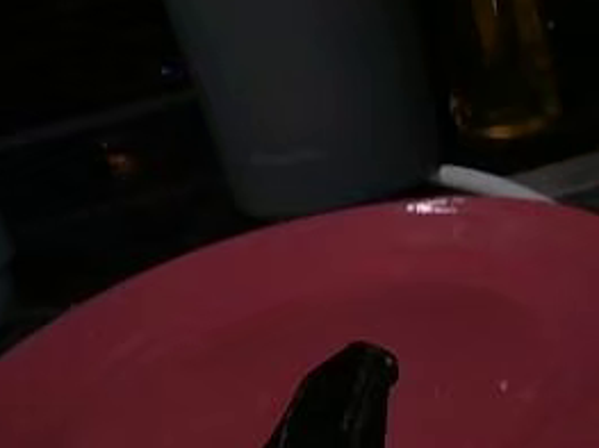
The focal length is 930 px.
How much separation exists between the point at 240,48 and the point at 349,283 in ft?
0.446

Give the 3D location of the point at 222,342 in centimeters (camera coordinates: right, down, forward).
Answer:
(-2.6, 4.1, 33.4)

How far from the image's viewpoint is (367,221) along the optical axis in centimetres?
35.6

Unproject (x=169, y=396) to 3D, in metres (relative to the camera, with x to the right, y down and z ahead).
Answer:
(-0.041, 0.056, 0.309)

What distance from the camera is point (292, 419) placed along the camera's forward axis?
9.2cm

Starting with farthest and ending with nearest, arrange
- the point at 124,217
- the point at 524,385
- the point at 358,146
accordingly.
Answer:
the point at 124,217
the point at 358,146
the point at 524,385

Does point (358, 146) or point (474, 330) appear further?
point (358, 146)

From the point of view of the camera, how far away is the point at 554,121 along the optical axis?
50.1cm

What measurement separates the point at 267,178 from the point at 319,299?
118 mm

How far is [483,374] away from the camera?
0.261m

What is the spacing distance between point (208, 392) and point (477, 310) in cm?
9.0

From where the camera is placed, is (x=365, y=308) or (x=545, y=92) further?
(x=545, y=92)

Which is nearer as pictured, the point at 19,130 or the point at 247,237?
the point at 247,237

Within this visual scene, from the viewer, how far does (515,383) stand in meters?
0.250

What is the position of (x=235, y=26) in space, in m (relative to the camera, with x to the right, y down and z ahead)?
(-0.027, -0.087, 0.420)

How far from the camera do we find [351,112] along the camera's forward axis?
1.415 ft

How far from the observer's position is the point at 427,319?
0.303 m

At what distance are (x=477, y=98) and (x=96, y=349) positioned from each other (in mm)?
258

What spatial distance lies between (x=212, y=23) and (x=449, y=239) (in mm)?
162

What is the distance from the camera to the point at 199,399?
304 millimetres

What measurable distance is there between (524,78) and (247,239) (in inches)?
7.86

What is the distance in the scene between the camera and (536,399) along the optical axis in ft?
0.785

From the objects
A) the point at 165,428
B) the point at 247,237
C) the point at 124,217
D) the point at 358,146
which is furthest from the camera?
the point at 124,217
